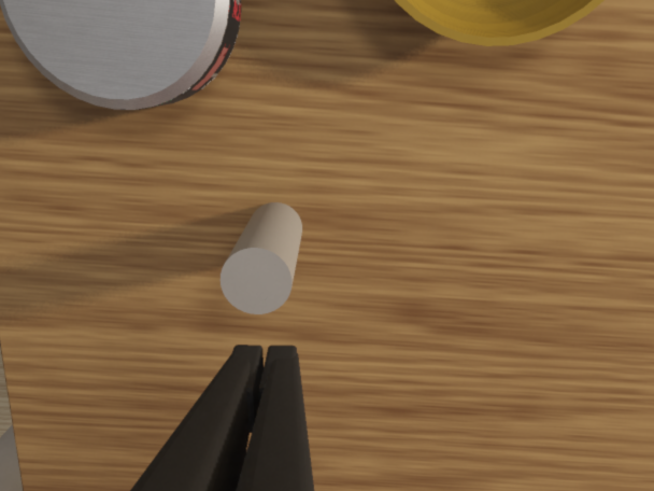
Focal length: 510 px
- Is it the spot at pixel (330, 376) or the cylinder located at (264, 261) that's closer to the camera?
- The cylinder located at (264, 261).
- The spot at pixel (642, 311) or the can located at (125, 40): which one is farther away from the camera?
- The spot at pixel (642, 311).
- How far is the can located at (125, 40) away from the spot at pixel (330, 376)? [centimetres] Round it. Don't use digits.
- Eighteen centimetres.
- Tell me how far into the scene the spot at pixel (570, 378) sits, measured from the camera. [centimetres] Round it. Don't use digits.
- Twenty-seven centimetres.
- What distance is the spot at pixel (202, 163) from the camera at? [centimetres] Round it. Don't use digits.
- Twenty-four centimetres.
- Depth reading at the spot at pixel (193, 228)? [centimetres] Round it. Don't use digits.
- Twenty-five centimetres.
